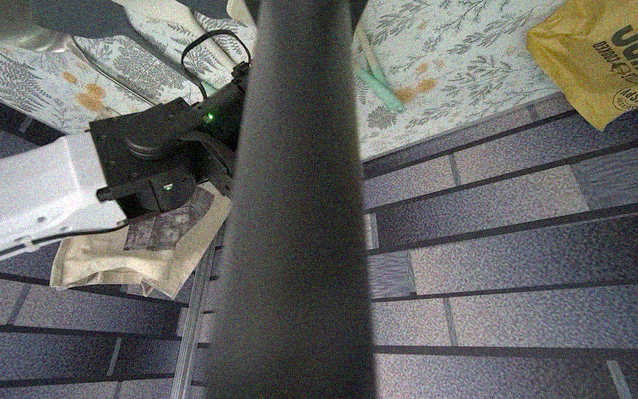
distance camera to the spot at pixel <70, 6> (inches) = 13.2
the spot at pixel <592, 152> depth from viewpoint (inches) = 18.0
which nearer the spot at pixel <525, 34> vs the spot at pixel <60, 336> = spot at pixel <525, 34>
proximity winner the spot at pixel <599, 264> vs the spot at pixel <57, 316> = spot at pixel <599, 264>
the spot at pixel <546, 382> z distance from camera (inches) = 15.6
